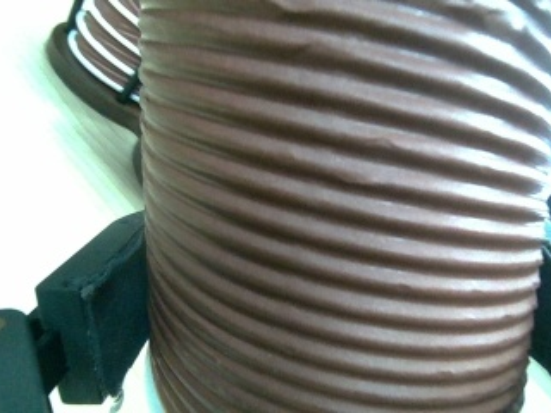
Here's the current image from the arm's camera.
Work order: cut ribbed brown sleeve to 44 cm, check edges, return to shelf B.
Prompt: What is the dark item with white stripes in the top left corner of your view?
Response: It is a dark brown object with curved white stripes across it, only partly in view, so I can't tell exactly what it is.

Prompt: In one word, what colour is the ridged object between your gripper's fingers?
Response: Brown

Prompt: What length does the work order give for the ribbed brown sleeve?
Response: 44 cm

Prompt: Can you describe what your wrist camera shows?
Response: A large, shiny brown object with horizontal ridges fills most of the view between dark gripper fingers, with a white-striped dark item behind it on a pale surface.

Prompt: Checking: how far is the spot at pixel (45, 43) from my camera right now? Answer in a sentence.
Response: That's 25.5 cm.

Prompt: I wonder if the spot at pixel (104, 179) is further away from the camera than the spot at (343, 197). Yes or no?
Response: Yes.

